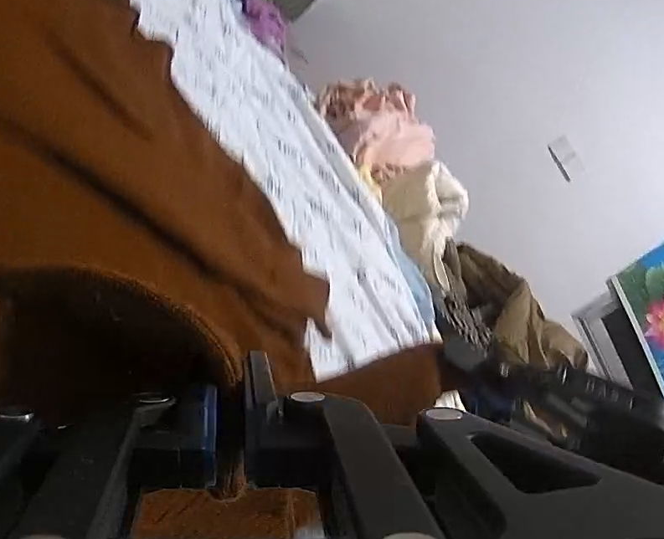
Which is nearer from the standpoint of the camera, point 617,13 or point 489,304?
point 489,304

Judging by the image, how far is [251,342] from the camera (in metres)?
0.389

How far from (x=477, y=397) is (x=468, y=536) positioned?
291 mm

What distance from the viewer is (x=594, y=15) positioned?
7.952ft

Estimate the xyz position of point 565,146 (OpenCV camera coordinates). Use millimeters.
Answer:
(1009, -496, 2502)

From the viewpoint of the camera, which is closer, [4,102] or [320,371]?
[4,102]

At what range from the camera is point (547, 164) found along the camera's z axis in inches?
99.27

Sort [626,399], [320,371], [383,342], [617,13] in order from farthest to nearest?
[617,13] > [383,342] > [320,371] > [626,399]

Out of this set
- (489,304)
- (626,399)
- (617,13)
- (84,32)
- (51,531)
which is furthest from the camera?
(617,13)

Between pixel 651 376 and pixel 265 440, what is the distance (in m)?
2.784

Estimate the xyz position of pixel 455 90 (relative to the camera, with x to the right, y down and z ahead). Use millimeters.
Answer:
(545, -752, 2581)

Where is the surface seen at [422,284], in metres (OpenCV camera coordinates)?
(0.160, 0.027, 1.099)

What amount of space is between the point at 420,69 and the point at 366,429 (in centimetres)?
268.9

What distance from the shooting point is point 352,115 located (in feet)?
4.570

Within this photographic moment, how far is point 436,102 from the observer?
259.9cm

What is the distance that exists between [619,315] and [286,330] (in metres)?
2.419

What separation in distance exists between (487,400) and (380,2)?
8.507ft

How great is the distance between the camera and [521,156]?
100.14 inches

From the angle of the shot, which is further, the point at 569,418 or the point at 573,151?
the point at 573,151

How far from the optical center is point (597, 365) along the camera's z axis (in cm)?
254.0

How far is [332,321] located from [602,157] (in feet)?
7.396

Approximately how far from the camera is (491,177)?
2.574 metres

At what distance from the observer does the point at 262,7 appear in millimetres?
1429
